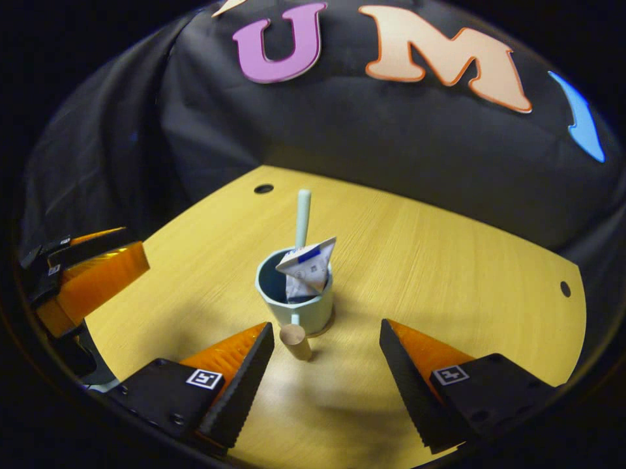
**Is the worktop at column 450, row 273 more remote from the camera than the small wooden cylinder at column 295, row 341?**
yep

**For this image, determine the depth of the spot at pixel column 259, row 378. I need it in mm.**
92 mm

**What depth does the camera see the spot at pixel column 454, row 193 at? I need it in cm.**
41.5 cm

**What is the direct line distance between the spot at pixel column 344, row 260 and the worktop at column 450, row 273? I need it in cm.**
19.8 cm

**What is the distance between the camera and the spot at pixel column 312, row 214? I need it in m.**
0.467 m

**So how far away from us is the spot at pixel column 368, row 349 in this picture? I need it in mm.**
231 mm

